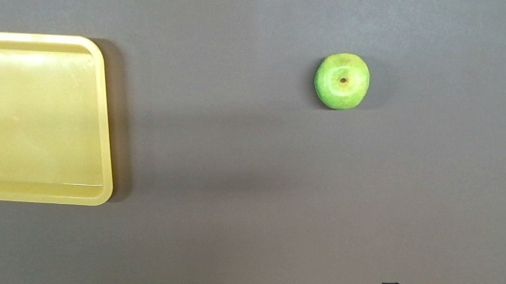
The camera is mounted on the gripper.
[INFO] the green apple near (342,76) width: 7.4 cm
[INFO] the green apple near (342,76) or the tray near (46,105) farther away: The tray
